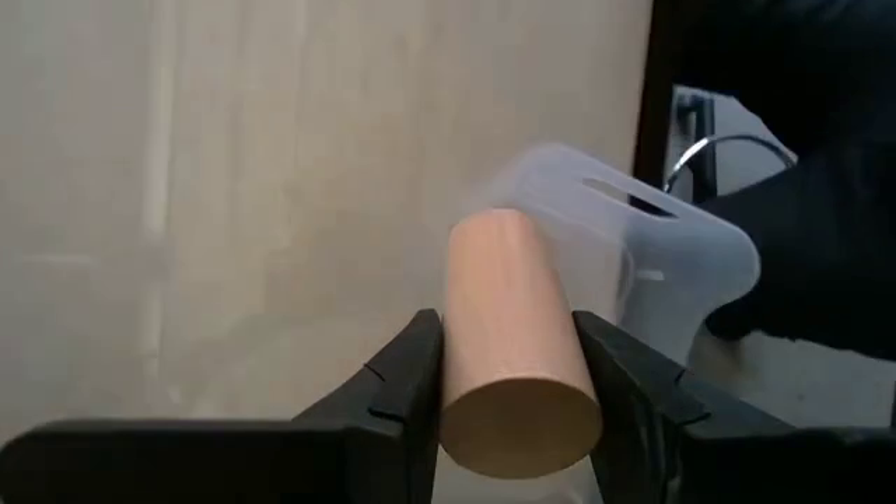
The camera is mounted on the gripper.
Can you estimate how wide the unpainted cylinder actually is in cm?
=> 2.5 cm
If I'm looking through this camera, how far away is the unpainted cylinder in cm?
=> 7.9 cm
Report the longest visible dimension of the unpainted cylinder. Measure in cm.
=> 6.0 cm
